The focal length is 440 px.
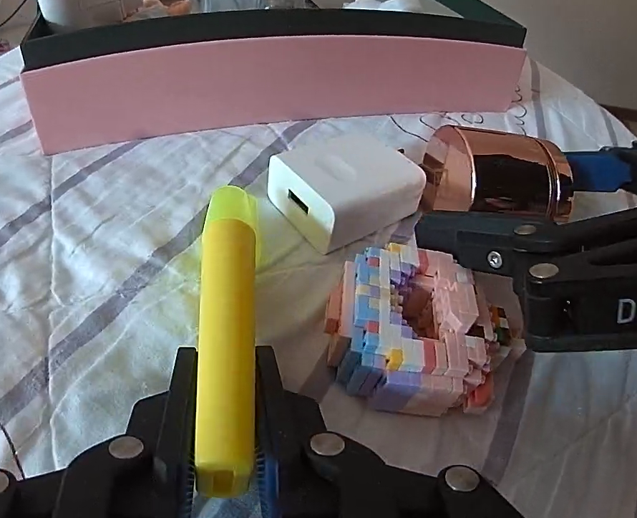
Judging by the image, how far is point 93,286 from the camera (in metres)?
0.129

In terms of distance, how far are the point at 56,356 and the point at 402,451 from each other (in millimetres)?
102

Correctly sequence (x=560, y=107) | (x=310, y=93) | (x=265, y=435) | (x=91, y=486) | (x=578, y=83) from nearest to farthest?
(x=91, y=486), (x=265, y=435), (x=310, y=93), (x=560, y=107), (x=578, y=83)

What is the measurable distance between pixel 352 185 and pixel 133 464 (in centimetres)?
11.5

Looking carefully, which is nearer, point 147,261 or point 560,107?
point 147,261

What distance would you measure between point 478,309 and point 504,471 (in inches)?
1.89

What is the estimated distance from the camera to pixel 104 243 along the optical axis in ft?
0.467

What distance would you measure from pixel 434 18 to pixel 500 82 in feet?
0.230

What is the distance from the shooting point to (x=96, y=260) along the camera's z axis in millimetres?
137

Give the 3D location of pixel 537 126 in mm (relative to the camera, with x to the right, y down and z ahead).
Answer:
(145, -81, 251)

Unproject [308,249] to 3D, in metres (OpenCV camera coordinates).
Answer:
(-0.003, -0.003, 0.156)

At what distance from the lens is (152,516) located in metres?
0.059

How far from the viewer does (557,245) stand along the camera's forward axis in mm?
103

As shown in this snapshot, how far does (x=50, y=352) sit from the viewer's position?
110mm

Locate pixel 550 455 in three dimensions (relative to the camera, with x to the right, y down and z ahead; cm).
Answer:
(7.5, 5.9, 11.3)

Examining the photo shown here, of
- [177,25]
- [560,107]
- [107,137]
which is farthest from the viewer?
[560,107]

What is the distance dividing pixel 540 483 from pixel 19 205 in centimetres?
21.1

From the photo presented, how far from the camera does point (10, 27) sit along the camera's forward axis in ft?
3.088

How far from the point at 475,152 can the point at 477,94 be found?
0.433 ft

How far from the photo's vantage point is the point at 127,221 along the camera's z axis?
15.2 centimetres

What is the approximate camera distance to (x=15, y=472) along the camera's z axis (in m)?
0.084

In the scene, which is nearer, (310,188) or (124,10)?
(310,188)
